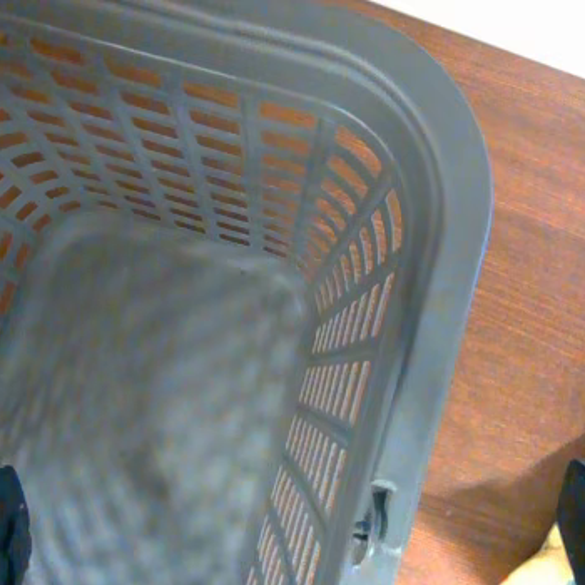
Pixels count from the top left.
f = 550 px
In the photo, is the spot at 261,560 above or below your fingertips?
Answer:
below
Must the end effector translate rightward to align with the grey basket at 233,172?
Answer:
no
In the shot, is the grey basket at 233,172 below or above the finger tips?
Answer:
above
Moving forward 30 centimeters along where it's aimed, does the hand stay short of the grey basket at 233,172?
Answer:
no
